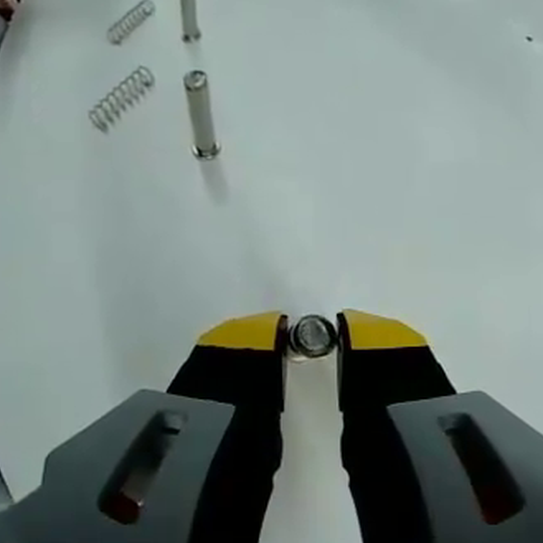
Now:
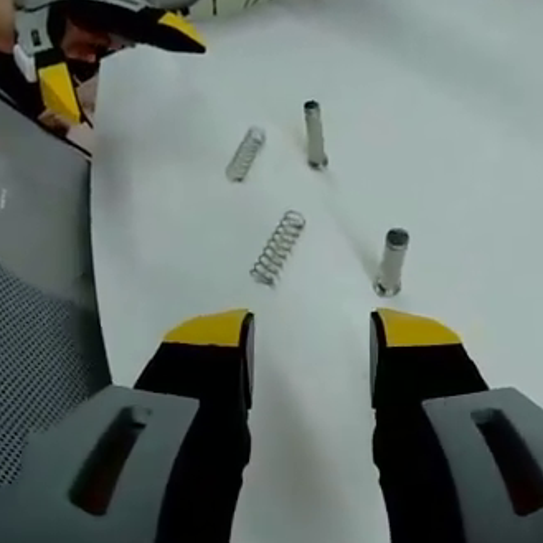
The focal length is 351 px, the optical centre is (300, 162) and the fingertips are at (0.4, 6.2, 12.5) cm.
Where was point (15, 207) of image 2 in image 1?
out of view
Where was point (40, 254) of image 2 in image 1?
out of view
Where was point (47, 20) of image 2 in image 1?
out of view
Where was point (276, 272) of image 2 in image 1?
[112, 120]
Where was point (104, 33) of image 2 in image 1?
out of view
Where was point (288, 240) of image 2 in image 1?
[133, 93]
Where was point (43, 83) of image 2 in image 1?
out of view
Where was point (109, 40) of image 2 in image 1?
out of view
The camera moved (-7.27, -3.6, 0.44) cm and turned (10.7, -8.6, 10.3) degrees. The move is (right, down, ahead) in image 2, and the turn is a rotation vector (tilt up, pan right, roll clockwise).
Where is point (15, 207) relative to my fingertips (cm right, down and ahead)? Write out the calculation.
Same point in image 1: out of view, so can't triangulate
Estimated depth ~ 20.9 cm
Right of the camera ~ -22.7 cm
Down from the camera ~ 3.5 cm
From the fingertips = (right, down, depth) - fingertips = (-22.7, 3.5, 20.9) - (0.4, 6.2, 12.5) = (-23.1, -2.7, 8.4) cm
Would closing now pinch that exact spot? no
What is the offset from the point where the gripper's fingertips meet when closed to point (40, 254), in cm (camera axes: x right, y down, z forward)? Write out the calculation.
Same point in image 1: out of view, so can't triangulate
Estimated depth ~ 20.9 cm
Right of the camera ~ -20.1 cm
Down from the camera ~ 7.1 cm
From the fingertips = (right, down, depth) - fingertips = (-20.1, 7.1, 20.9) - (0.4, 6.2, 12.5) = (-20.5, 0.9, 8.4) cm
Would closing now pinch that exact spot? no
